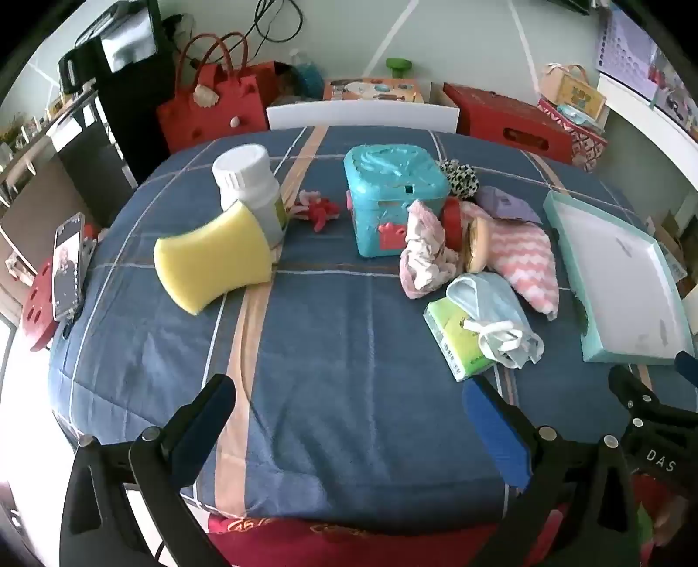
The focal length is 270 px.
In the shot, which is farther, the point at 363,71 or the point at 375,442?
the point at 363,71

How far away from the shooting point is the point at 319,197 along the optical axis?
0.276 metres

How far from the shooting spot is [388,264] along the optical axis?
24.6 centimetres

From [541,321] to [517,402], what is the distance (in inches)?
3.40

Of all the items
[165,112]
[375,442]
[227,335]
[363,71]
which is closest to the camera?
[375,442]

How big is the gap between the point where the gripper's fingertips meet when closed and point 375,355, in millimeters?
72

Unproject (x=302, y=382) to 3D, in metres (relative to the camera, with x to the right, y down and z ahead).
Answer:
(-0.033, 0.061, 0.190)

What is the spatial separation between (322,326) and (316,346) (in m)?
0.017

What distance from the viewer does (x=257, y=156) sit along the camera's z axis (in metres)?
0.193

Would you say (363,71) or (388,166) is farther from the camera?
(363,71)

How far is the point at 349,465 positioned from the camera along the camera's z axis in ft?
0.509

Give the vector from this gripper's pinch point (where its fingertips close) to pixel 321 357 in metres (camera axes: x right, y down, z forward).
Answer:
(-0.020, 0.009, 0.069)

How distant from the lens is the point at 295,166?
13.53 inches

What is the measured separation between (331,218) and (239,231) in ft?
0.359

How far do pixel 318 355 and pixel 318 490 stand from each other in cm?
10.1

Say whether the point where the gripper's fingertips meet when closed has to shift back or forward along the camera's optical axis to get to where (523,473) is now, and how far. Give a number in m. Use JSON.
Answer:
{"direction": "back", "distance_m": 0.077}

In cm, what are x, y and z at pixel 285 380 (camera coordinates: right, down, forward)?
(-4.6, 6.0, 19.1)

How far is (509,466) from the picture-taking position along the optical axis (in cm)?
6.1

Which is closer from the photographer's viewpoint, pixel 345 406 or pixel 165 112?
pixel 345 406

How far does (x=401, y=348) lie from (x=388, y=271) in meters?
0.075

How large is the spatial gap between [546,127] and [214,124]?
816 mm

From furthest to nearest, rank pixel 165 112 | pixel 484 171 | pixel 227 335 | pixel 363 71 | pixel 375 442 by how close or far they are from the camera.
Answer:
pixel 363 71 → pixel 165 112 → pixel 484 171 → pixel 227 335 → pixel 375 442

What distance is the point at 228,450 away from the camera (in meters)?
0.160

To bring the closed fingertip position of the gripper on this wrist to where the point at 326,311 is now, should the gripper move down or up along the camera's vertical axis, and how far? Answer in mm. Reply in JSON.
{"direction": "up", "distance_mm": 25}

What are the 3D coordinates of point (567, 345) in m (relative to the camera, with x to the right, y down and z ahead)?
(0.210, 0.043, 0.189)

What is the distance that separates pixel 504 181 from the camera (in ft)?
1.058

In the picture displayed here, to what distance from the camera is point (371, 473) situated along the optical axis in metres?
0.151
